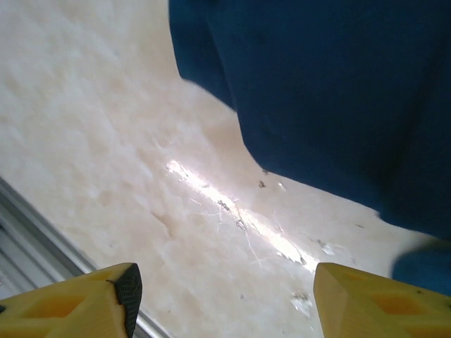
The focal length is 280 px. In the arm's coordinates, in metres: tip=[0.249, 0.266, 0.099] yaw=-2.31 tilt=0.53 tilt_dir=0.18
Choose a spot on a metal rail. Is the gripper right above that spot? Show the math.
Metal rail: at (28, 240)
Spot straight below the gripper: (284, 211)
Offset right in the picture ≈ -0.265 m
Offset up in the picture ≈ -0.063 m
Picture right, in the arm's axes = (cos(yaw), sin(yaw)) = (cos(-2.31), sin(-2.31)) = (-0.674, -0.739)
Picture up, in the arm's axes = (-sin(yaw), cos(yaw)) = (0.739, -0.674)
Move = offset right × picture right + offset up × picture up = -0.265 × (-0.674, -0.739) + (-0.063) × (0.739, -0.674) = (0.132, 0.238) m
Target = tip + move = (0.249, 0.266) + (0.132, 0.238) = (0.381, 0.504) m
Distance to move = √(0.132² + 0.238²) = 0.272 m
Lined up (within 0.02 m)? 0.272 ≥ 0.02, so no
